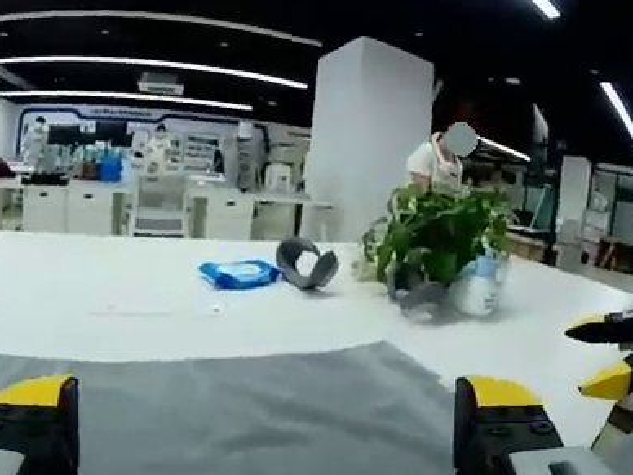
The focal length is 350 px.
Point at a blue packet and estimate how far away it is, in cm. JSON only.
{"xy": [243, 275], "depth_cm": 80.0}
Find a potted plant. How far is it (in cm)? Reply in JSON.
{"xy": [431, 234], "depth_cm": 74.7}
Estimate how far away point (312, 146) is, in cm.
427.2
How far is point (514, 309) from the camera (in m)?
0.75
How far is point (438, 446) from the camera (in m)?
0.30
